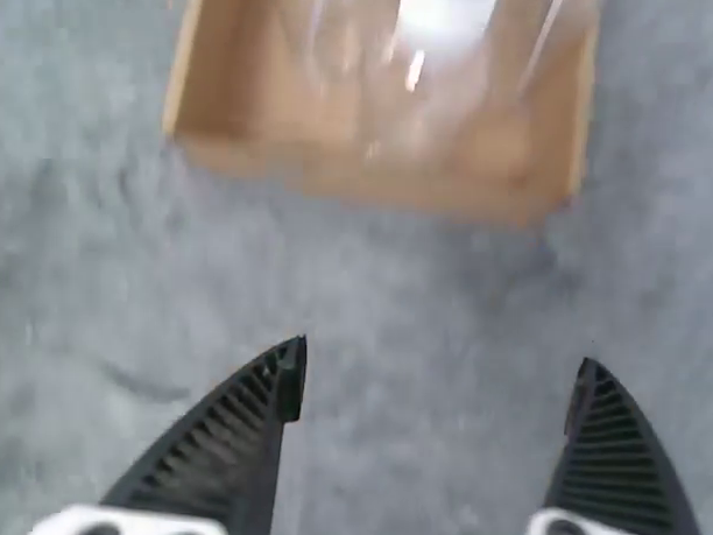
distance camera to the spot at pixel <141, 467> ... 0.087 metres.
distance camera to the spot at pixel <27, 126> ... 0.240 metres.
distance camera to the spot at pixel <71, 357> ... 0.225 metres.
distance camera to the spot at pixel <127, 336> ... 0.227 metres.
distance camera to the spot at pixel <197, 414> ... 0.101 metres.
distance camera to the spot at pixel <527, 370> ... 0.224 metres.
